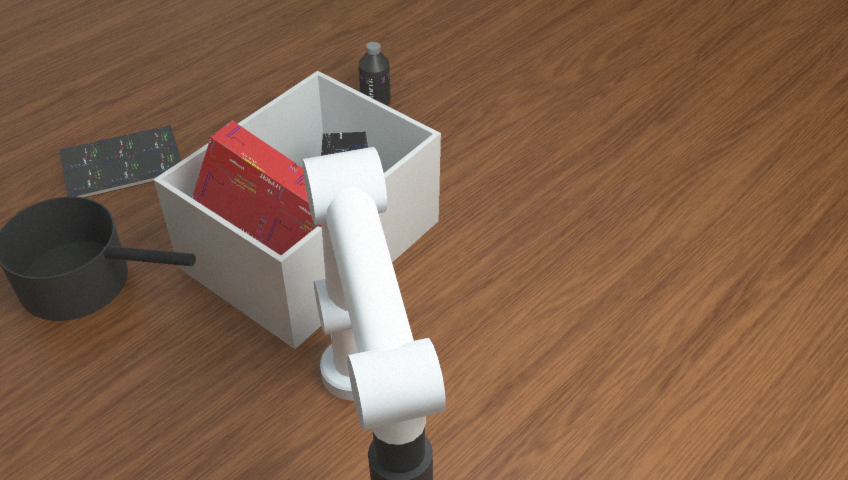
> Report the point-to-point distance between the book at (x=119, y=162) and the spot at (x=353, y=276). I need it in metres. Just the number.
1.00
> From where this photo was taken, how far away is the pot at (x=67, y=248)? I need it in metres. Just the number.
1.69
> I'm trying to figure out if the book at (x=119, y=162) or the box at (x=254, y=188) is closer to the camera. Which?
box
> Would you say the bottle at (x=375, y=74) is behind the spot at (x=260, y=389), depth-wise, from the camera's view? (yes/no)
Yes.
